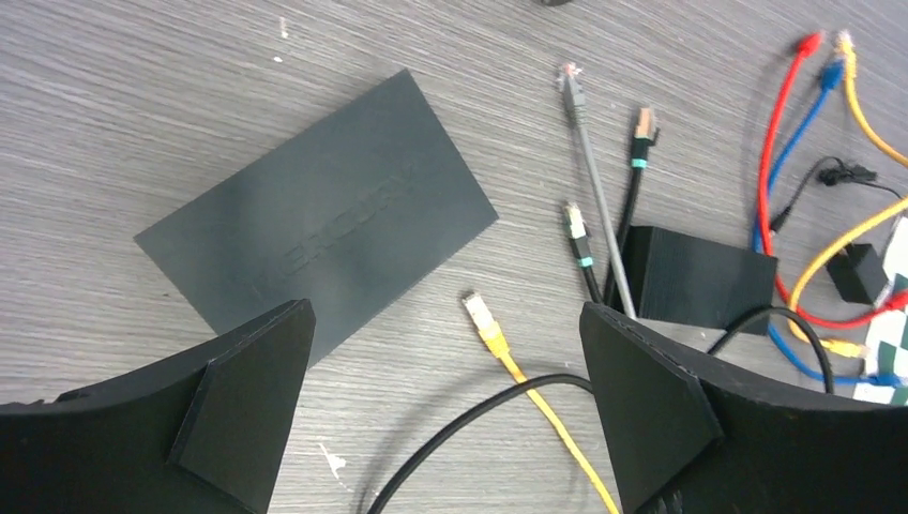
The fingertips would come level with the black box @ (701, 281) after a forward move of 12.6 cm.
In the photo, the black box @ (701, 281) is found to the right of the gripper.
